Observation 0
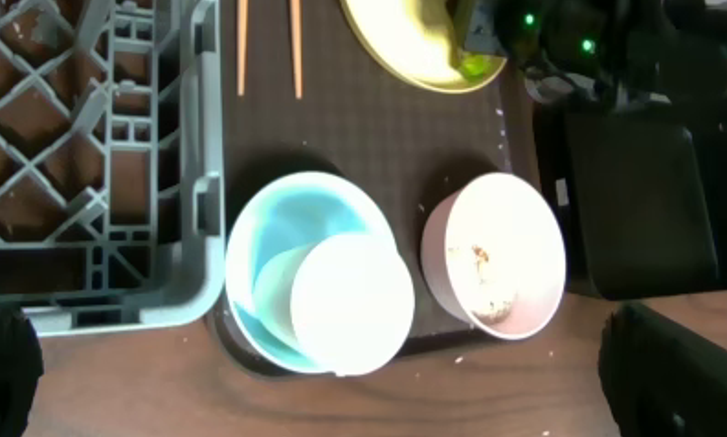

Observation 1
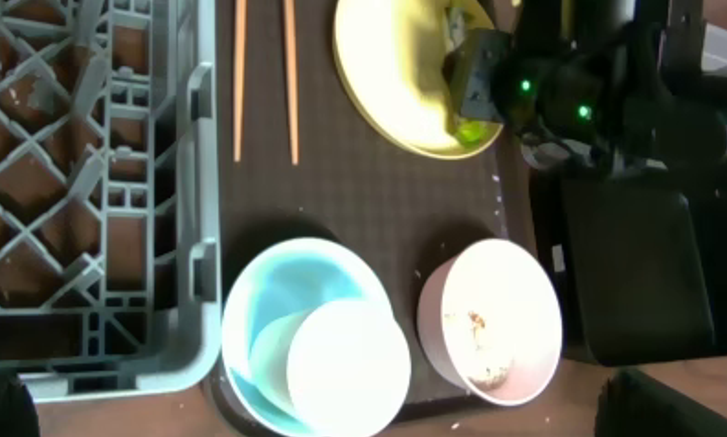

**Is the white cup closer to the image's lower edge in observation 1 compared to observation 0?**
yes

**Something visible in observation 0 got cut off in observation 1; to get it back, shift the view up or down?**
down

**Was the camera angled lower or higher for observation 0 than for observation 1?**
lower

